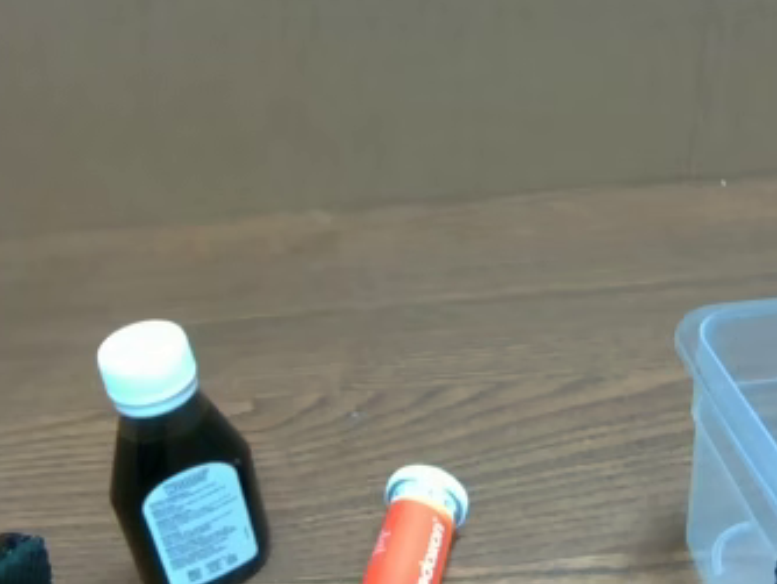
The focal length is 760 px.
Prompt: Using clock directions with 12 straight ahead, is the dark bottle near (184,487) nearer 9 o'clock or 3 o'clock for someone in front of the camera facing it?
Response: 3 o'clock

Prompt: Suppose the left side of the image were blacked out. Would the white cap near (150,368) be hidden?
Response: Yes

